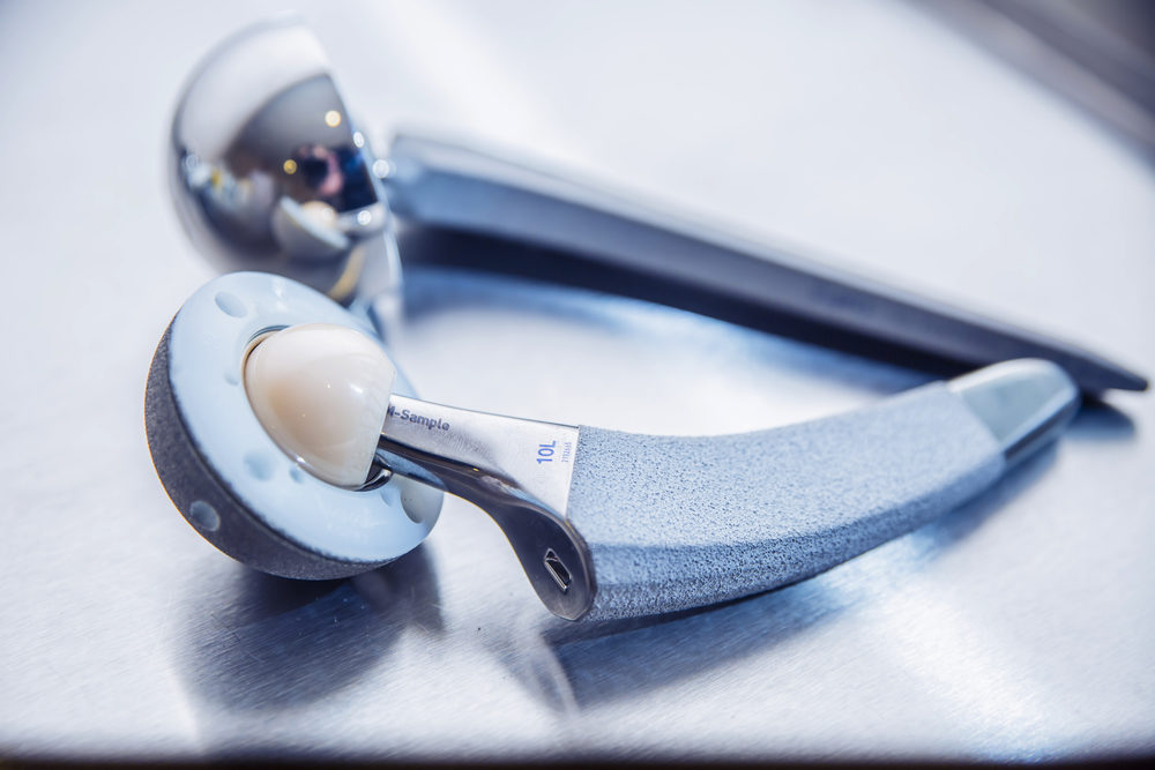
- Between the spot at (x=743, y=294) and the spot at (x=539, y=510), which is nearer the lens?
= spot at (x=539, y=510)
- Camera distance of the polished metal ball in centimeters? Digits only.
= 19.4
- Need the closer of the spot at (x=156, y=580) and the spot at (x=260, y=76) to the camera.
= spot at (x=156, y=580)
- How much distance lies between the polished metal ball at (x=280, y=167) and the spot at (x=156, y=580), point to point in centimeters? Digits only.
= 6.8
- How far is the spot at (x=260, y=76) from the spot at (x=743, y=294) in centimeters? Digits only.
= 9.1
